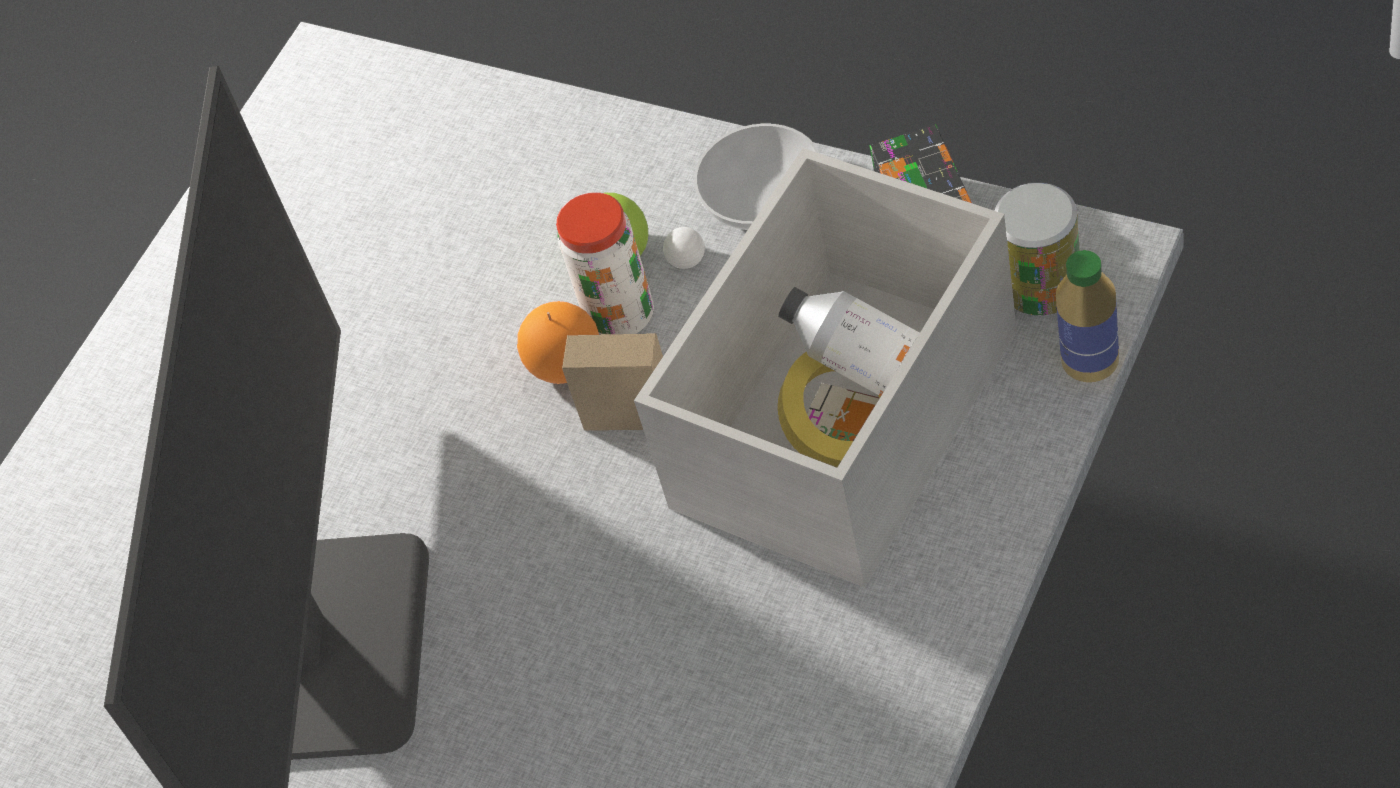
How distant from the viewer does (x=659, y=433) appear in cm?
219.0

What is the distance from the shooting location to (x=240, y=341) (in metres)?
2.086

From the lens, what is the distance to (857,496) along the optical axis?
212.9 centimetres

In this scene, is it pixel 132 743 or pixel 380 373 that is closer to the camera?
pixel 132 743

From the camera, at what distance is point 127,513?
7.869ft

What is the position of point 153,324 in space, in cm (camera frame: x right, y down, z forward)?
(-53.9, -6.8, 252.8)

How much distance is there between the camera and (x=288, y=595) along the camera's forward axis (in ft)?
7.069

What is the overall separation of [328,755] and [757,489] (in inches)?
17.13

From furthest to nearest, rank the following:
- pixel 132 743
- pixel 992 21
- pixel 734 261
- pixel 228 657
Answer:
pixel 992 21
pixel 734 261
pixel 228 657
pixel 132 743

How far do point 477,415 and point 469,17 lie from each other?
1382mm

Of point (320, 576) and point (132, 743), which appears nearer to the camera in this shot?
point (132, 743)

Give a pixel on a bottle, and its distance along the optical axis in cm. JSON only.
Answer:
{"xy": [849, 336], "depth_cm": 219.7}

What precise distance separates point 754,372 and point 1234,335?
98.7cm

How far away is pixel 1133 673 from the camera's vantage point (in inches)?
113.55

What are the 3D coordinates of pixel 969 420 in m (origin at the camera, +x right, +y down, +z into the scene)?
(0.242, 0.024, 2.304)

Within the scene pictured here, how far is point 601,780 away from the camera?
84.84 inches

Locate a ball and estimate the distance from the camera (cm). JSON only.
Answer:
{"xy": [683, 247], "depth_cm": 242.8}

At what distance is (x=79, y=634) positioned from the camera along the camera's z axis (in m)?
2.328

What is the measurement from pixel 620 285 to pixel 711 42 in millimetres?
1261
